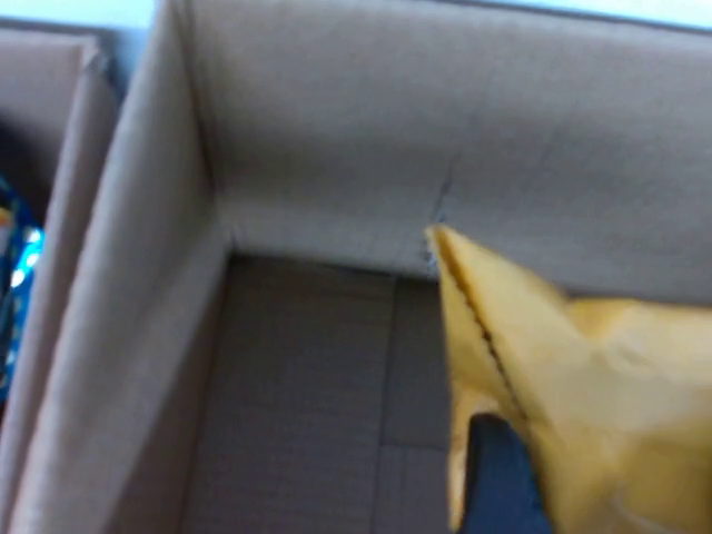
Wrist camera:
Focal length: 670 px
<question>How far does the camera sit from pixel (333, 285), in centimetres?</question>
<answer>35.7 cm.</answer>
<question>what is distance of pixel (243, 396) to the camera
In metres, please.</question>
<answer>0.334 m.</answer>
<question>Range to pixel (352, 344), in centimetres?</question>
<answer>34.9 cm.</answer>
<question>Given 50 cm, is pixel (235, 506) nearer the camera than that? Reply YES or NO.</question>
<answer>YES.</answer>
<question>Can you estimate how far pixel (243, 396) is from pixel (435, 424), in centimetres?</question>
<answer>9.8 cm.</answer>
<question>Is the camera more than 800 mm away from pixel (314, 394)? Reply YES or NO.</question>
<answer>NO.</answer>
